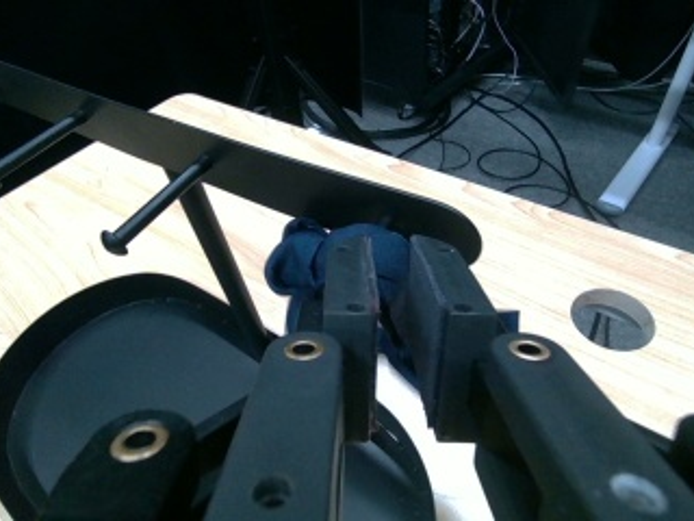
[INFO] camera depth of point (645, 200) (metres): 1.3
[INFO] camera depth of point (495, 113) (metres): 1.6
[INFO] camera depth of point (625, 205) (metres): 1.2
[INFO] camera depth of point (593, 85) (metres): 1.7
